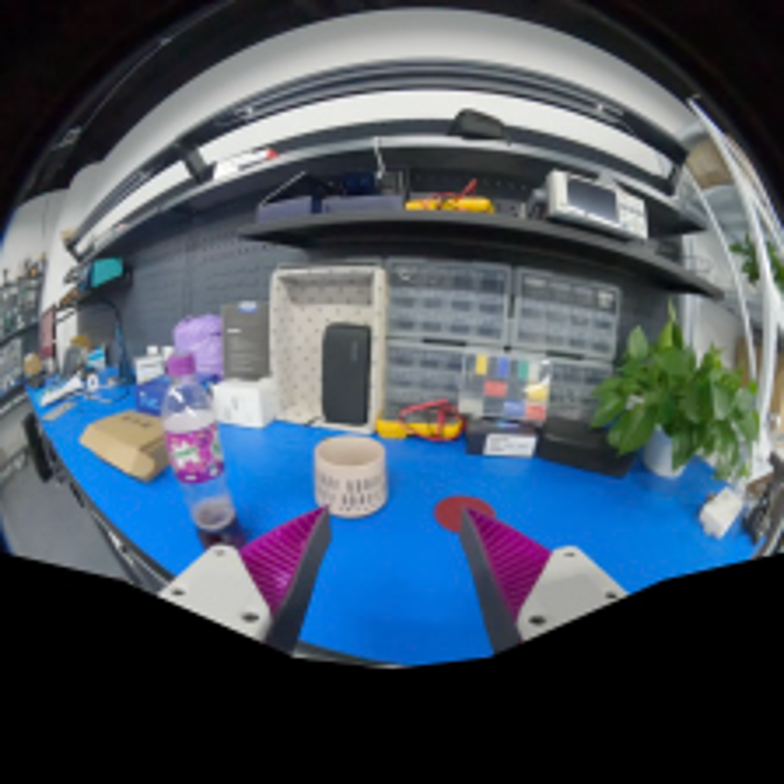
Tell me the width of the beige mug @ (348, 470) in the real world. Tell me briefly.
The beige mug @ (348, 470) measures 9.0 centimeters across.
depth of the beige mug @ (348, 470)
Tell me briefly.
Measured from the camera, the beige mug @ (348, 470) is 35.8 centimeters away.
